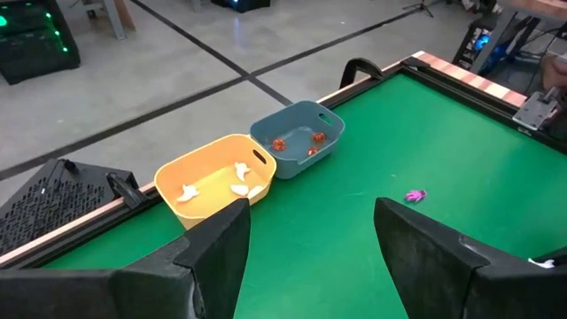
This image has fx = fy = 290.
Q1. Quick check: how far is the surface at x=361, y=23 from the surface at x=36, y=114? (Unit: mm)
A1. 2984 mm

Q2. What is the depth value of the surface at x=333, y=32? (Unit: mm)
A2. 2910 mm

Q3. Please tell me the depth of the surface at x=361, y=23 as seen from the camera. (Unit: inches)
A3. 123 in

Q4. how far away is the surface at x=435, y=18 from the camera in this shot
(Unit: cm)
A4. 347 cm

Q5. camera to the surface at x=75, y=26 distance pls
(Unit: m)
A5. 2.57 m

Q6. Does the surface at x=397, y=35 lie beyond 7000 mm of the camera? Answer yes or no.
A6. No

